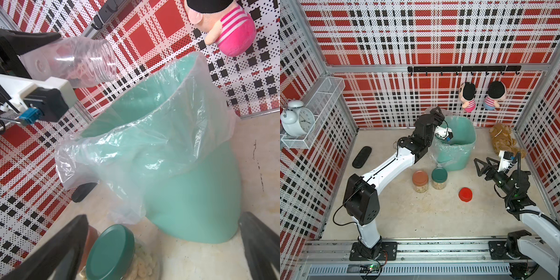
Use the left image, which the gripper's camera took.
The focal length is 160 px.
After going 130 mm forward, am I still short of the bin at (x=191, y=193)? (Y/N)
N

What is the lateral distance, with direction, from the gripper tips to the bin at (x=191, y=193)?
Right: 3.7 cm

